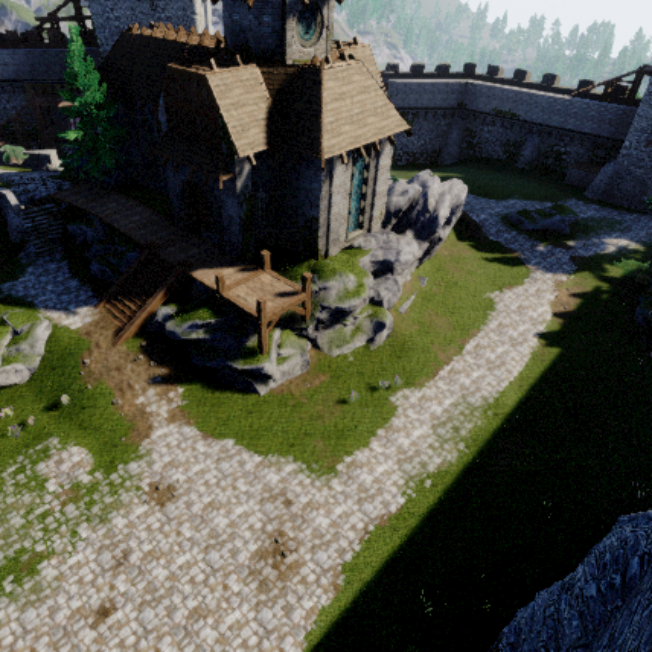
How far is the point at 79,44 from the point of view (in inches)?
1123

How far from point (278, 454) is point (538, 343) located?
16635 mm

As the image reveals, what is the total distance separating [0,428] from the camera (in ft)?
69.6

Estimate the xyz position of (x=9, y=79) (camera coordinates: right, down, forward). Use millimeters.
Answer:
(-31942, -24808, 46642)

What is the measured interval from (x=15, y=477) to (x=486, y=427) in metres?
20.9

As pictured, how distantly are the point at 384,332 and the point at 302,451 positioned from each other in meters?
8.62

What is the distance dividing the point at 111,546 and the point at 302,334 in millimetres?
12852

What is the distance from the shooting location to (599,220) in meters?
42.2

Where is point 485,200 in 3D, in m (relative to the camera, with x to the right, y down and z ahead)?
(13.76, -10.97, 43.94)

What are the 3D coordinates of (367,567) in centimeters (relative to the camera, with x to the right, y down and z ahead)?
(145, 871, 1777)

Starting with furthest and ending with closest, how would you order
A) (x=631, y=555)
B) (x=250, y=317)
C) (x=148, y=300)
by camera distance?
(x=148, y=300) → (x=250, y=317) → (x=631, y=555)

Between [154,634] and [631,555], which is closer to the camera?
[631,555]

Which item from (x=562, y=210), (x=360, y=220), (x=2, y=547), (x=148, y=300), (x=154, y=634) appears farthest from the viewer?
(x=562, y=210)

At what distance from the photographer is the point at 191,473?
2022 cm

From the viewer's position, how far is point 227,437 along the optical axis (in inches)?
858

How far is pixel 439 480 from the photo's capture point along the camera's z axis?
2090 centimetres

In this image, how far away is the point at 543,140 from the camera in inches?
1998

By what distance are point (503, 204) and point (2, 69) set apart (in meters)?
49.8

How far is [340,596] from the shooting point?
55.5 feet

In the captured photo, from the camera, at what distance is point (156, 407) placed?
22.7 meters

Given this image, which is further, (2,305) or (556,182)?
(556,182)

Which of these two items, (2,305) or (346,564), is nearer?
(346,564)

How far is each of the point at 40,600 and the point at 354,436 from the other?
13.5m
